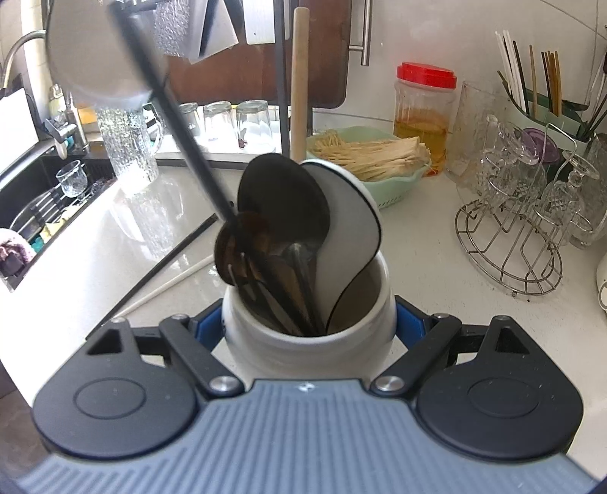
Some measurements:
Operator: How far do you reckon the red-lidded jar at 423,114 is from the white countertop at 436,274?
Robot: ~23 cm.
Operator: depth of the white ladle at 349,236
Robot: ~10 cm.
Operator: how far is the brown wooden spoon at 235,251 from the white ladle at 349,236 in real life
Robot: ~4 cm.
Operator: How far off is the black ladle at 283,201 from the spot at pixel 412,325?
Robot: ~7 cm.
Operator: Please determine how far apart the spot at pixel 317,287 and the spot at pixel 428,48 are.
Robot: ~45 cm.
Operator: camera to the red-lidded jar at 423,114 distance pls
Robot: ~36 cm.
